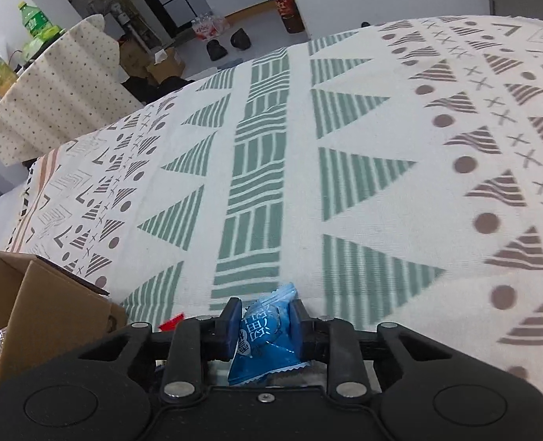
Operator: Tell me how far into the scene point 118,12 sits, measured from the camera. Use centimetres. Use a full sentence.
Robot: From where the picture was taken, point 118,12 is about 202.8 cm away.
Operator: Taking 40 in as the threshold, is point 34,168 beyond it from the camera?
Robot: No.
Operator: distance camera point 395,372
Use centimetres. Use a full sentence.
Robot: The z-distance from the camera to point 395,372 is 6.5 cm.
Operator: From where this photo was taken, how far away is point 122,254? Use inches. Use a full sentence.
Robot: The camera is separated from point 122,254 by 10.3 in.
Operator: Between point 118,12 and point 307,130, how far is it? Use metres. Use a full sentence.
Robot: The straight-line distance between point 307,130 and point 118,12 is 3.058 m.
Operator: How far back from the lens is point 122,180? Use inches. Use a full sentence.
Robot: Along the camera's viewing axis, point 122,180 is 13.9 in out.
